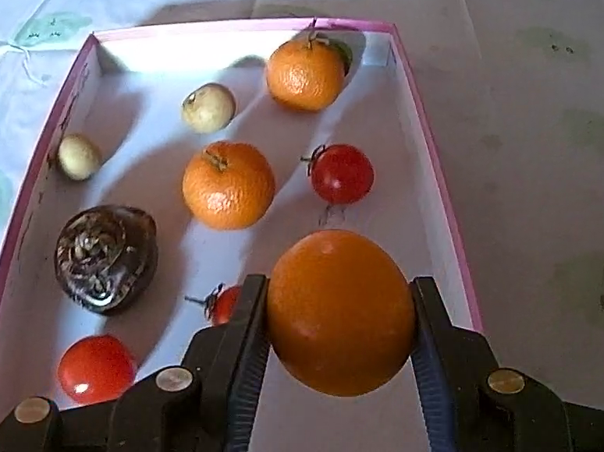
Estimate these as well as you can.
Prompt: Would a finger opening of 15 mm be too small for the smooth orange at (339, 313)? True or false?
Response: true

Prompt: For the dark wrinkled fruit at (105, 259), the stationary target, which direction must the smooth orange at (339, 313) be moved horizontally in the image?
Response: left

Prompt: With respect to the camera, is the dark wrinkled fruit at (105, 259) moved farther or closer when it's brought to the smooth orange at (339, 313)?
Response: closer

